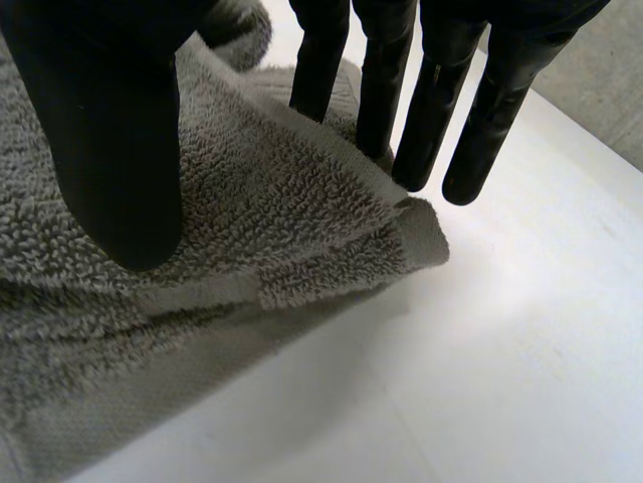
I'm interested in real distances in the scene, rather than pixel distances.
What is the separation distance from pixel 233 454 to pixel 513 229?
23.1cm

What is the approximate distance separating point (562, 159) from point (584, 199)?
0.252ft

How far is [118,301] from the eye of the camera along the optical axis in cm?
11.8

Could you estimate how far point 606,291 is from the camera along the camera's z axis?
0.26 m

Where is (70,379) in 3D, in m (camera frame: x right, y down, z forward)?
(-0.072, 0.041, 0.114)

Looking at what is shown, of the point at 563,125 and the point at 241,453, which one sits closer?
the point at 241,453

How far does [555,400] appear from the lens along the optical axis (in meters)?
0.18

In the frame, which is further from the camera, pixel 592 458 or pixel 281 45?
pixel 281 45

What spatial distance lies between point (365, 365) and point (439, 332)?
45 millimetres

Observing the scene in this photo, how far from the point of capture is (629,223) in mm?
357

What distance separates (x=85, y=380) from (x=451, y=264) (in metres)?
0.18

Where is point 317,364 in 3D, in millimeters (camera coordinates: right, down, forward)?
(0, 47, 148)

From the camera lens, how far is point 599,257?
288mm

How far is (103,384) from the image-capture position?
0.12 m

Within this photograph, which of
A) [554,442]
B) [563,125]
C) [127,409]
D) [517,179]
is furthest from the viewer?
[563,125]

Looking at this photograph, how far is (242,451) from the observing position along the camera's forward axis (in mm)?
120

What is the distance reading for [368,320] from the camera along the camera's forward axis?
0.559 feet

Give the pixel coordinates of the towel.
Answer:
[251,221]
